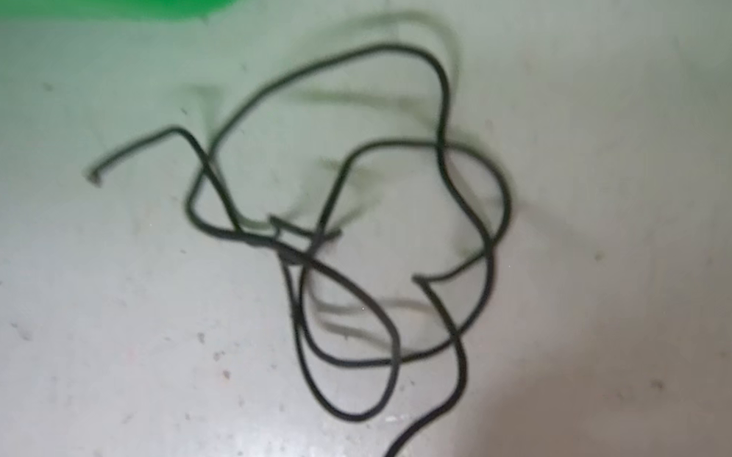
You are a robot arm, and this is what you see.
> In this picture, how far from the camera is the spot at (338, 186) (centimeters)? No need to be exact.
12 centimeters
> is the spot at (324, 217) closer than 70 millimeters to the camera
no
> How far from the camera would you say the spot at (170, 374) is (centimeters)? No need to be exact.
14 centimeters
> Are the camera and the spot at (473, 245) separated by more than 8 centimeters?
yes
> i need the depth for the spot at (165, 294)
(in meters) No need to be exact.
0.14 meters
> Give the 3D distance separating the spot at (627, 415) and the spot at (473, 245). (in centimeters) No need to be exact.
5 centimeters
